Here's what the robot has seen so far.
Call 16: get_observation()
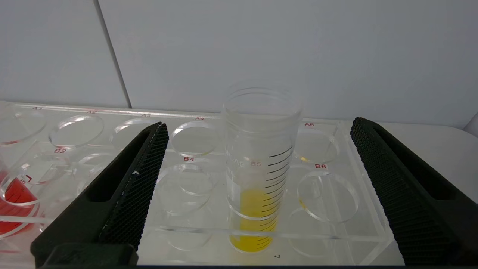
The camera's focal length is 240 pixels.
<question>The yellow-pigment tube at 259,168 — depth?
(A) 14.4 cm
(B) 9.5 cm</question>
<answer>B</answer>
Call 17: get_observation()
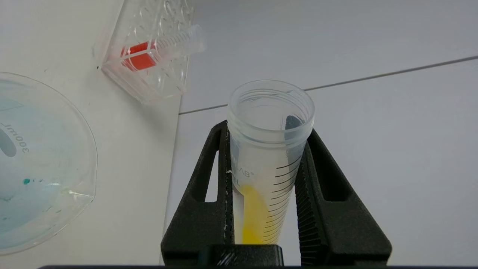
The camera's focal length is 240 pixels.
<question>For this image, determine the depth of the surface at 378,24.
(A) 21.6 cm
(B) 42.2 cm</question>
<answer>B</answer>
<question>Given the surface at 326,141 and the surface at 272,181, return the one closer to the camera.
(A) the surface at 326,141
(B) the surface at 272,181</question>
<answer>B</answer>
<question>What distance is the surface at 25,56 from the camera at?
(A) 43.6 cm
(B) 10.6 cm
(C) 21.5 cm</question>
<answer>C</answer>
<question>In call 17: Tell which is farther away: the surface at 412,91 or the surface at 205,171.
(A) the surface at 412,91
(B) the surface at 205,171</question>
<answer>A</answer>
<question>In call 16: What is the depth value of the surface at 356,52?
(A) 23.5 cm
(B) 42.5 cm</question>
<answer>A</answer>
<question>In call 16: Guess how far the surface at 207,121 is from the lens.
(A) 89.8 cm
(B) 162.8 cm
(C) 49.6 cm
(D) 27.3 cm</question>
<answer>D</answer>
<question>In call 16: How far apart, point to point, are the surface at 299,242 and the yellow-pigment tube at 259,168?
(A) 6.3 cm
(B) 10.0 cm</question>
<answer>B</answer>
